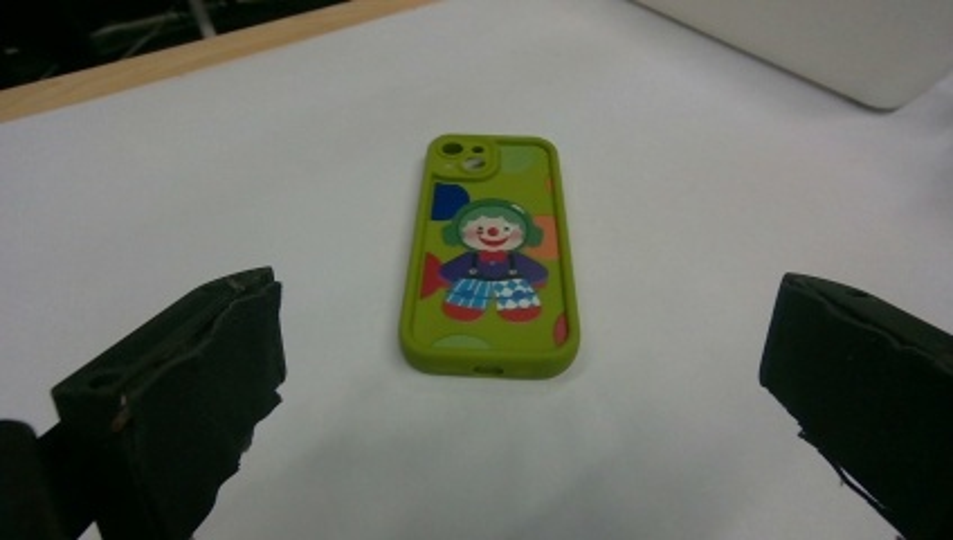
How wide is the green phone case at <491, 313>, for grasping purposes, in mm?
My estimate is 74 millimeters.
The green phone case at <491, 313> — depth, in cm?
20.8 centimeters or so.
